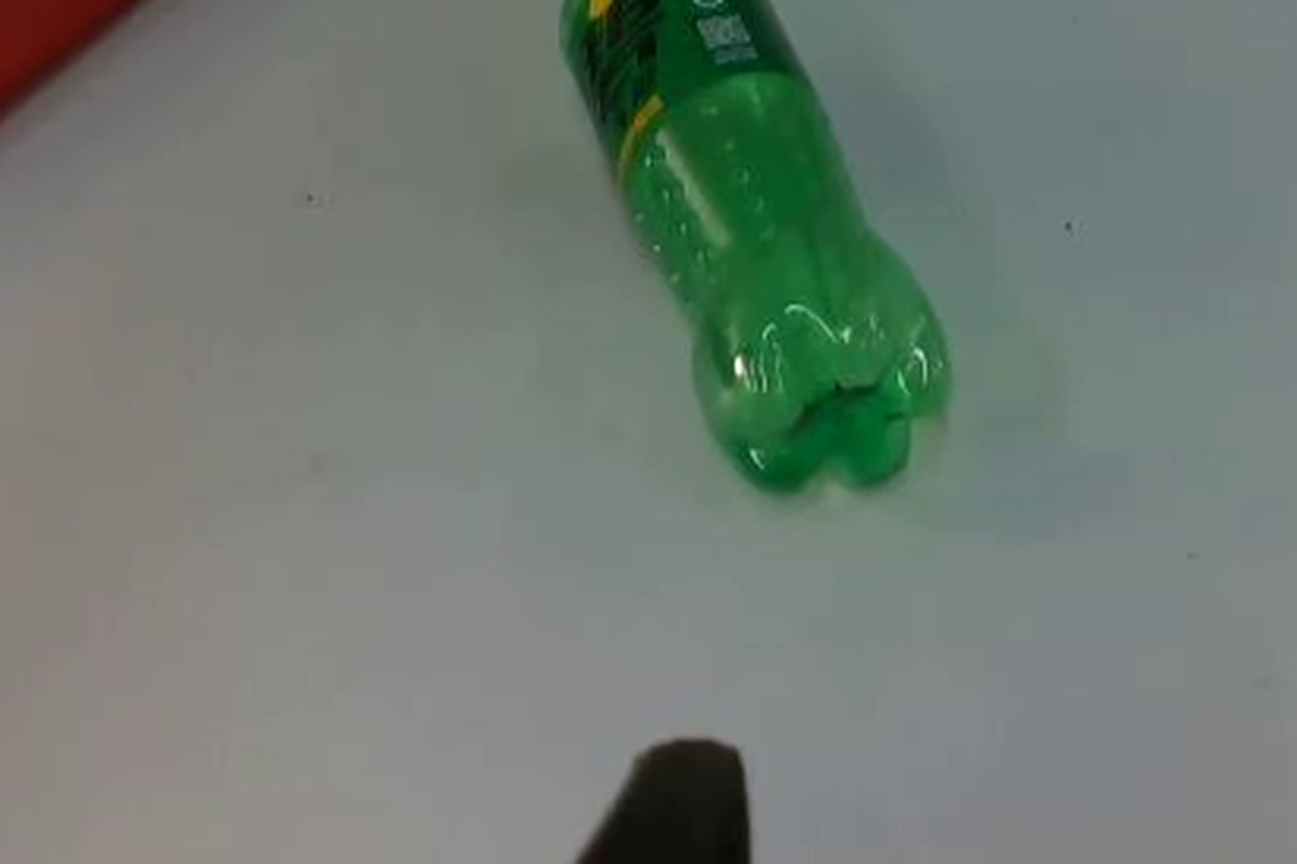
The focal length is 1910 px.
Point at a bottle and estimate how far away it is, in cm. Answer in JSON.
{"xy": [818, 331], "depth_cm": 44.9}
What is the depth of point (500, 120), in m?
0.567
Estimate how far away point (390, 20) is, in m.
0.600
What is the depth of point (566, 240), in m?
0.534
